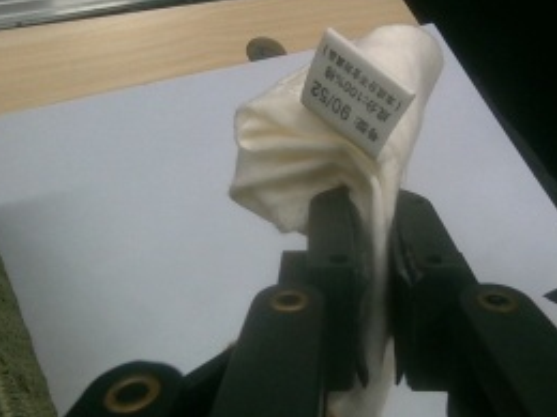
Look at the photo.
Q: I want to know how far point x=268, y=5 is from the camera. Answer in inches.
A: 22.3
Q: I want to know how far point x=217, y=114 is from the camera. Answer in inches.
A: 18.2
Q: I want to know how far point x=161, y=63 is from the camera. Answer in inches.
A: 19.3
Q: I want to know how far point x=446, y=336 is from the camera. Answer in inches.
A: 3.0
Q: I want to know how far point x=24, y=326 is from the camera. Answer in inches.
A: 13.7
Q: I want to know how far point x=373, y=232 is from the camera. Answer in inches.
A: 3.7
